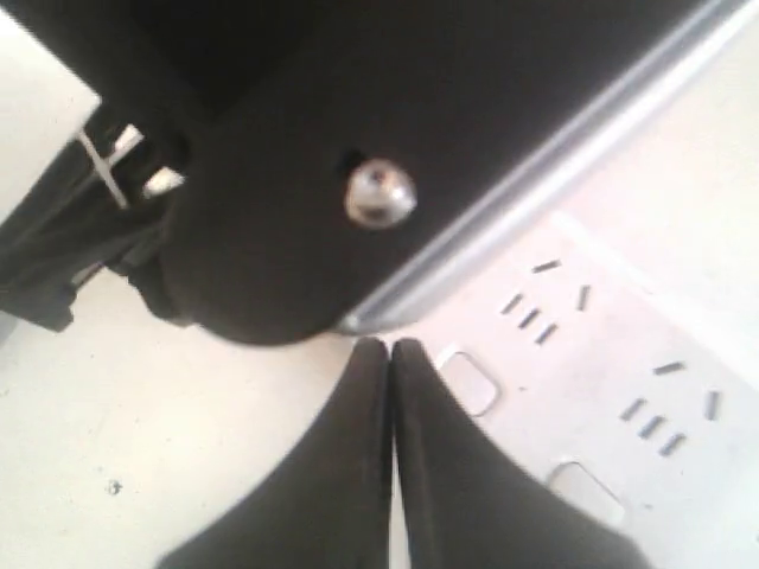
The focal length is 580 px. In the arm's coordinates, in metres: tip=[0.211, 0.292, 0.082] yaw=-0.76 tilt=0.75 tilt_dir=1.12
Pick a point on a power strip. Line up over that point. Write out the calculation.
Power strip: pixel (554, 350)
Spot straight below the gripper: (433, 440)
Error right in the image ~ 0.040 m
Error up in the image ~ 0.028 m
Image right, in the arm's axes = (cos(yaw), sin(yaw)) = (cos(-0.76), sin(-0.76)) = (0.725, -0.689)
Image up, in the arm's axes = (-sin(yaw), cos(yaw)) = (0.689, 0.725)
Move = error right * image right + error up * image up = 0.040 * (0.725, -0.689) + 0.028 * (0.689, 0.725) = (0.048, -0.007) m
Goal = tip + move = (0.211, 0.292) + (0.048, -0.007) = (0.259, 0.285) m
Distance to move = sqrt(0.048**2 + (-0.007)**2) = 0.049 m
Lined up to begin with (within 0.02 m)? 0.049 >= 0.02, so no
